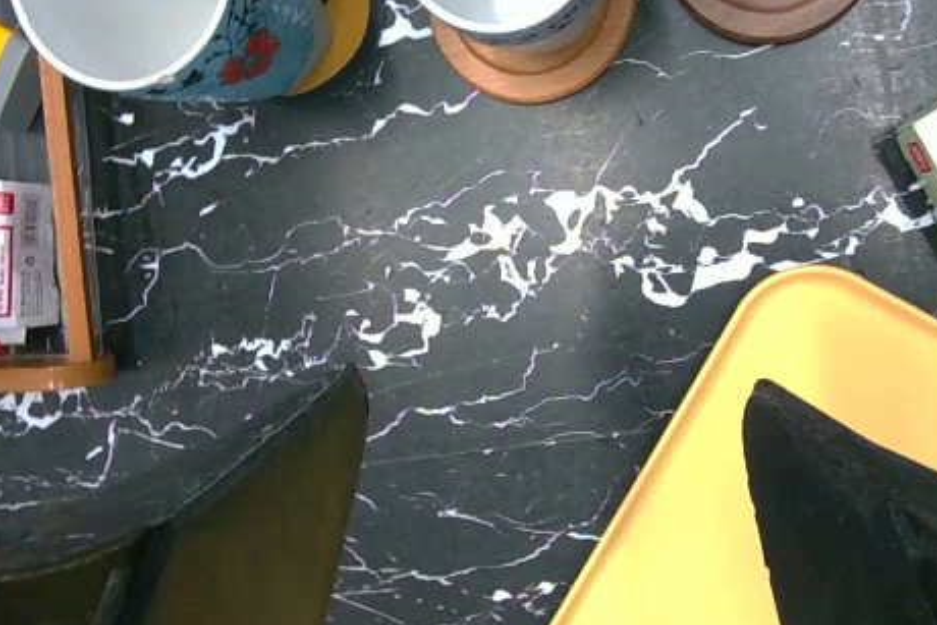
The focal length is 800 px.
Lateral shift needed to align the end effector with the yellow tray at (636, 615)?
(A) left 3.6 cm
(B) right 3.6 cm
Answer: (B) right 3.6 cm
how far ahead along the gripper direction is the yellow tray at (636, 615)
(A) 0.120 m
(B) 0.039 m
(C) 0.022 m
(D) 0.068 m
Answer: (B) 0.039 m
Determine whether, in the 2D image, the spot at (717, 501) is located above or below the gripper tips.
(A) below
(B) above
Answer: (A) below
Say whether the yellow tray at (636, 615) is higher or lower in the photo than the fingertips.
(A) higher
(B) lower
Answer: (B) lower
